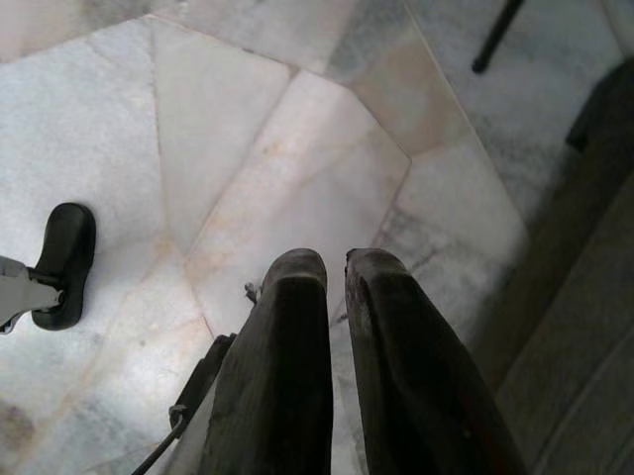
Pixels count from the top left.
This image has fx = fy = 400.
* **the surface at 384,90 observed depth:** 65.1 cm
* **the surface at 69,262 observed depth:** 58.3 cm
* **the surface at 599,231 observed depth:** 45.3 cm
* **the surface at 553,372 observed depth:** 41.1 cm
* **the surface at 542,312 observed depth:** 48.1 cm
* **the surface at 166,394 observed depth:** 64.0 cm
